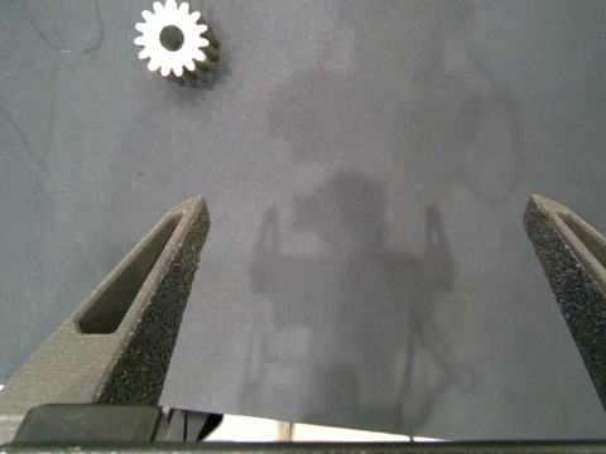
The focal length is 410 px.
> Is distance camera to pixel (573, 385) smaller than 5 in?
nope
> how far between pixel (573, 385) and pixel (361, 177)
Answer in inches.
8.2
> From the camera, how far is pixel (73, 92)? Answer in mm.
271
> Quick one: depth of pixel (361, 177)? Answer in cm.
26.5
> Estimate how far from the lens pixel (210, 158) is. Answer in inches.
10.6
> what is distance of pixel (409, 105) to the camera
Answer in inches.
10.1
